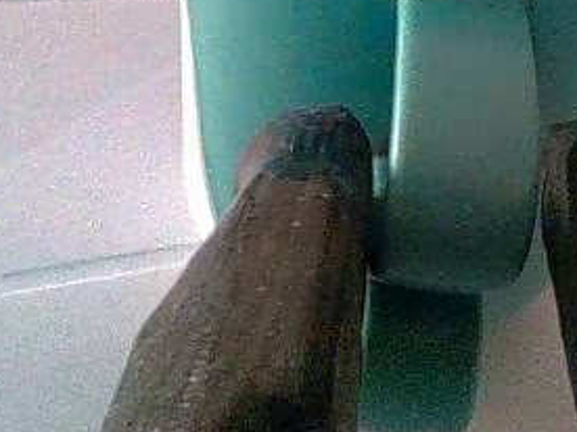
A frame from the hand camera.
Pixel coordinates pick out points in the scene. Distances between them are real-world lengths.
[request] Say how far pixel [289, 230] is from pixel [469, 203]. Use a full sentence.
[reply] The Euclidean distance from pixel [289, 230] to pixel [469, 203] measures 2.1 centimeters.
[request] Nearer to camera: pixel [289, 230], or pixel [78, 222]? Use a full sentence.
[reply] When pixel [289, 230] and pixel [78, 222] are compared by distance to the camera, the closer is pixel [289, 230].
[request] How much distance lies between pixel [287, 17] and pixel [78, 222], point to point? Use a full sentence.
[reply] Pixel [287, 17] and pixel [78, 222] sit about 8.7 centimeters from each other.
